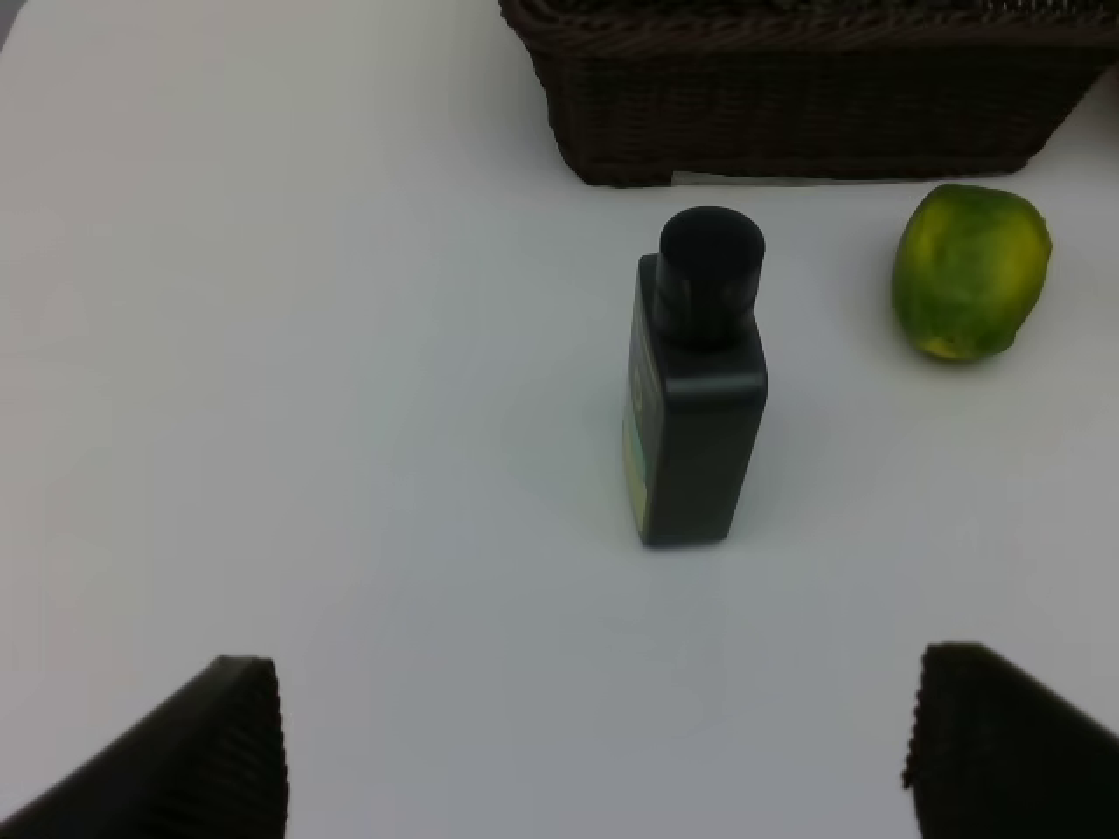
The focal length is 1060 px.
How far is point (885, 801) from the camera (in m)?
0.358
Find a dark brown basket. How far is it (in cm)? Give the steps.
Location: (805, 90)
Edge pixels: (544, 93), (1084, 93)
Apparent size = 1084 − 544 = 540 px
Real size ≈ 24.4 cm
Depth = focal length × real size ÷ apparent size = 1060 × 24.4 ÷ 540 = 47.9 cm
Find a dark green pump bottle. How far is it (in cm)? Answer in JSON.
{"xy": [695, 390], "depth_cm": 33.4}
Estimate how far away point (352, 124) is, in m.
0.559
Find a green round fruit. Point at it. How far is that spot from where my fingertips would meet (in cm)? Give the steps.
Where the fingertips would meet: pixel (597, 683), depth ≈ 12.4 cm
Green round fruit: pixel (971, 273), depth ≈ 43.4 cm
Ahead = object depth − fingertip depth = 43.4 − 12.4 = 31.0 cm
Right of the fingertips ≈ 16.0 cm
Down from the fingertips ≈ -9.2 cm
Total distance = √(ahead² + right² + down²) = √(31.0² + 16.0² + (-9.2)²) = 36.1 cm
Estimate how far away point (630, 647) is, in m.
0.388
